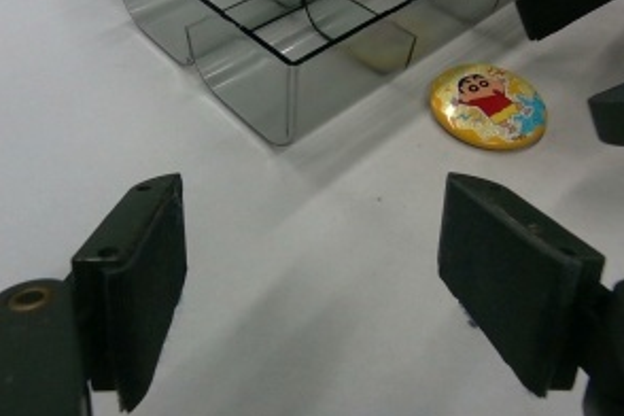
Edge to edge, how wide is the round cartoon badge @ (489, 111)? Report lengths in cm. 4.3cm
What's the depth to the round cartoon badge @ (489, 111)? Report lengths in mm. 173mm
